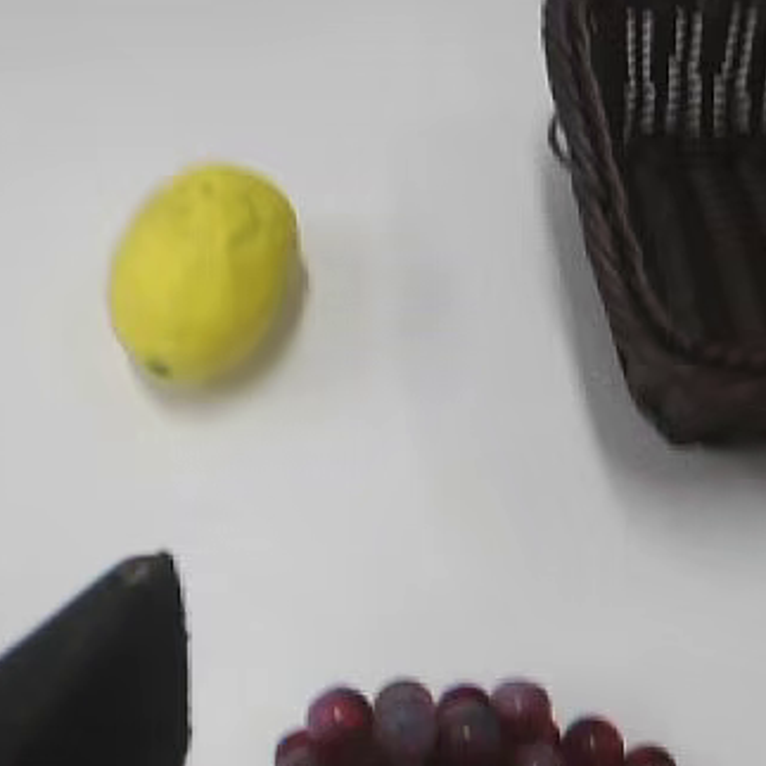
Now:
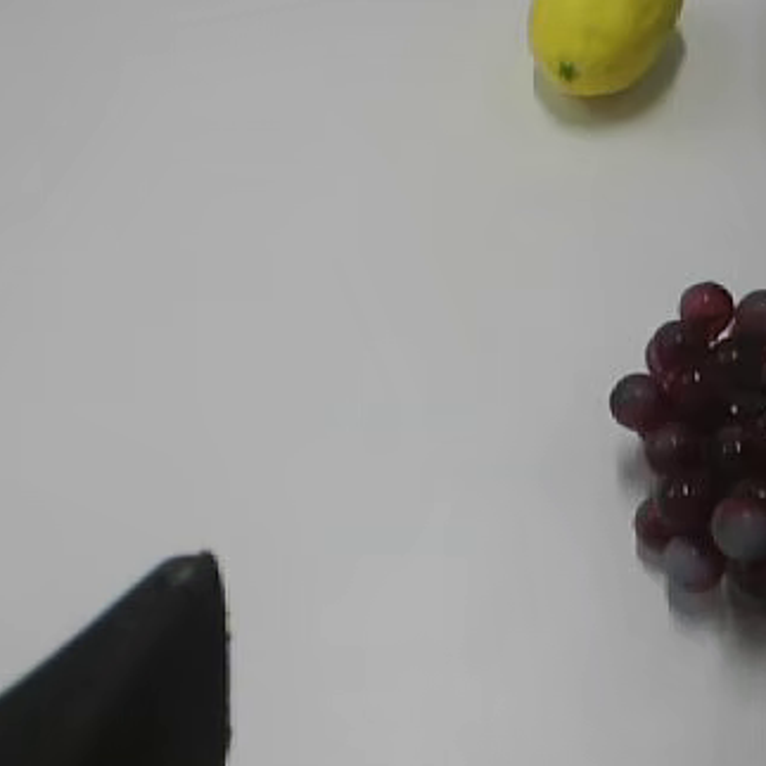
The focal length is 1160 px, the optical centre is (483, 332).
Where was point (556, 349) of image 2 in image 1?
hidden
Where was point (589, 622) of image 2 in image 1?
out of view
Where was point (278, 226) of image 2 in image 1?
out of view
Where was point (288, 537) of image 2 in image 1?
out of view
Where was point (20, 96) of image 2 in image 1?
out of view
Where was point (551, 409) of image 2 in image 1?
hidden
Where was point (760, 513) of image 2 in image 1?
out of view
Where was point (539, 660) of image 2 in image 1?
out of view
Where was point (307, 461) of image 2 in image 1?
out of view
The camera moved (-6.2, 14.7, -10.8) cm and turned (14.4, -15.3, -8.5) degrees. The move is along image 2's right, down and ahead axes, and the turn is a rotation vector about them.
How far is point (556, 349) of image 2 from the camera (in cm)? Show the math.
Match in image 1: hidden, so can't triangulate
Depth by eye: about 43.3 cm
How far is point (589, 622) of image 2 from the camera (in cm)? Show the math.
Match in image 1: out of view, so can't triangulate
Depth by eye: about 36.5 cm
